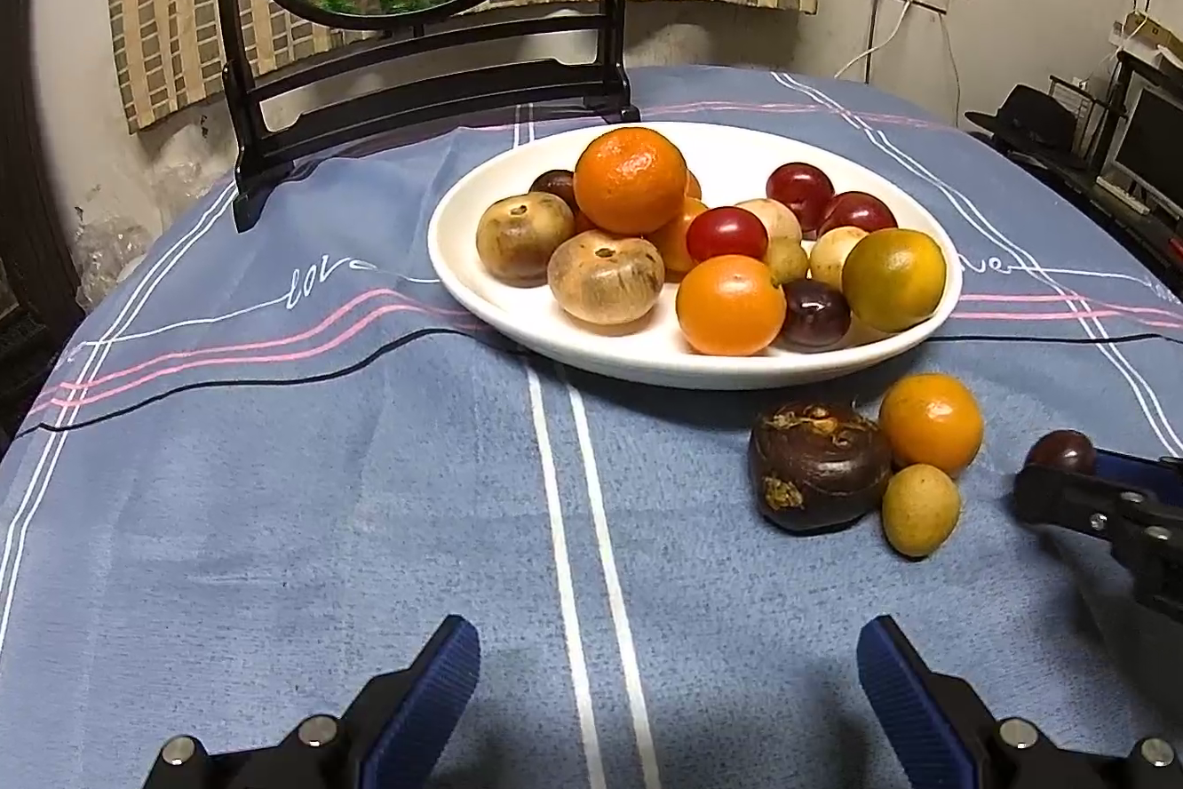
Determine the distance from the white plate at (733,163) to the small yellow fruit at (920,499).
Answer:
distance from the white plate at (733,163) to the small yellow fruit at (920,499) is roughly 26.2 cm
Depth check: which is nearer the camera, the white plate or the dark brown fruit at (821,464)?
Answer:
Looking at the white plate and the dark brown fruit at (821,464), the camera sits closer to the dark brown fruit.
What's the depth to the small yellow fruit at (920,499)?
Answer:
The camera sees the small yellow fruit at (920,499) at a depth of 14.8 cm.
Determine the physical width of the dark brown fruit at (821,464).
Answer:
The dark brown fruit at (821,464) measures 4.4 cm across.
